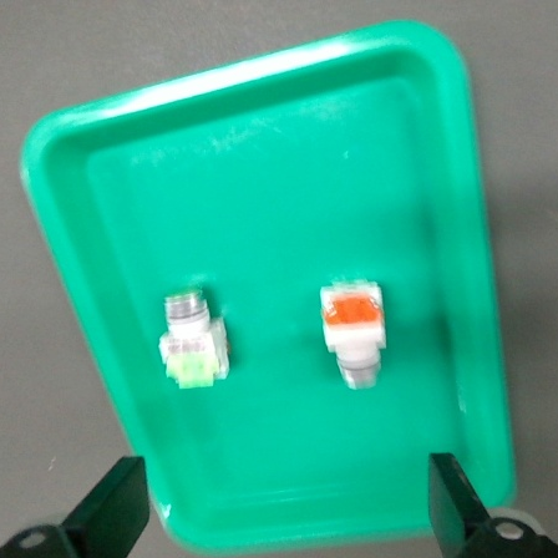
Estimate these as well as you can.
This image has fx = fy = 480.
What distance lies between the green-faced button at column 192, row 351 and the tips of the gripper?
17.3 centimetres
